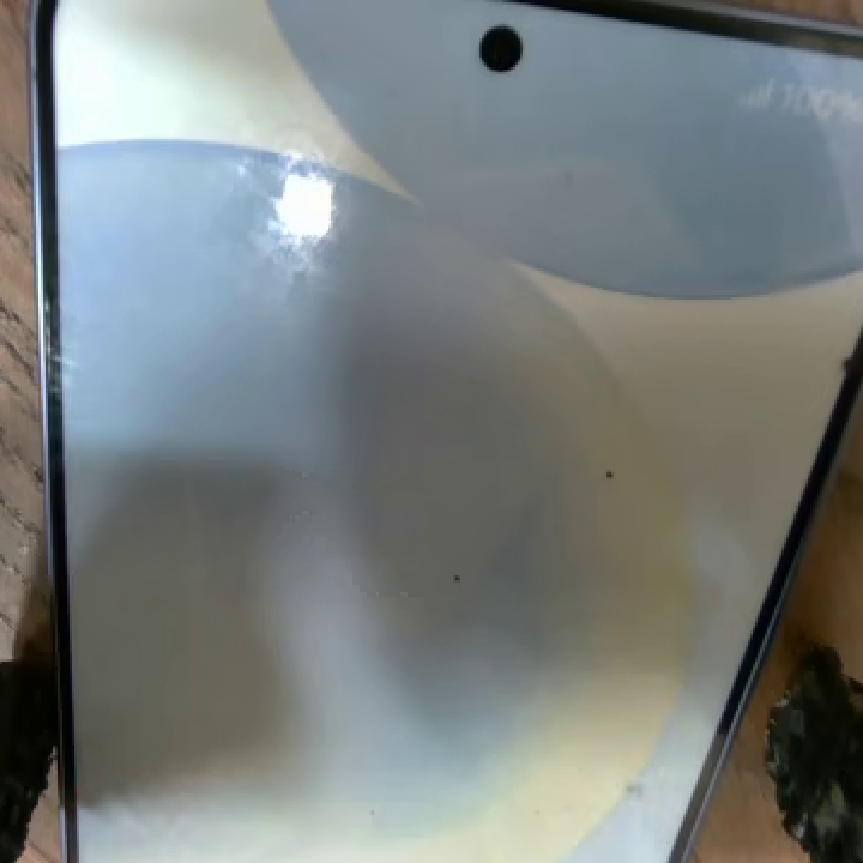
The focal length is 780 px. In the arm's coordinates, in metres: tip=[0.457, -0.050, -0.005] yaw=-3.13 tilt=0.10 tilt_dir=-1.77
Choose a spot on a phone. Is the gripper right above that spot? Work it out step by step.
Phone: at (475, 248)
Where the gripper would land: (418, 706)
Error right in the picture ≈ 0.005 m
Error up in the picture ≈ 0.055 m
Picture right, in the arm's axes = (cos(yaw), sin(yaw)) = (cos(-3.13), sin(-3.13)) = (-1.000, -0.012)
Picture up, in the arm's axes = (-sin(yaw), cos(yaw)) = (0.012, -1.000)
Move = error right * picture right + error up * picture up = 0.005 * (-1.000, -0.012) + 0.055 * (0.012, -1.000) = (-0.004, -0.055) m
Target = tip + move = (0.457, -0.050) + (-0.004, -0.055) = (0.453, -0.105) m
Distance to move = sqrt((-0.004)^2 + (-0.055)^2) = 0.055 m
Lined up (within 0.02 m)? 0.055 >= 0.02, so no
